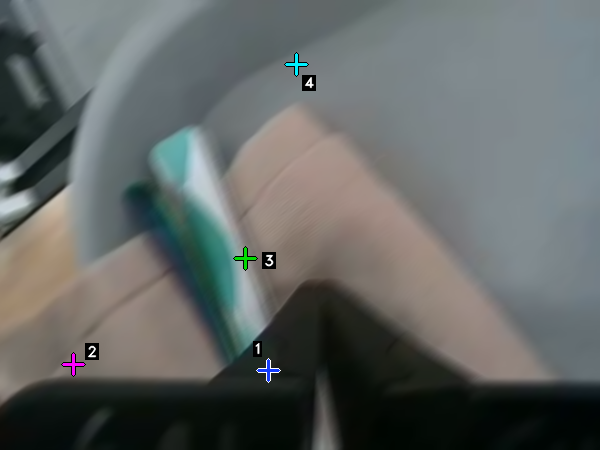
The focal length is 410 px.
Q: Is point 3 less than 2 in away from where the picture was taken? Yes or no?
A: no
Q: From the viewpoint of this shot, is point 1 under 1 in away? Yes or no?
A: no
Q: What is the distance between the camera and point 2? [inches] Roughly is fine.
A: approximately 5 in
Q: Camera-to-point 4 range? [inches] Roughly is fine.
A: approximately 4 in
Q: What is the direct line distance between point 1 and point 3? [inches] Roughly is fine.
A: approximately 2 in
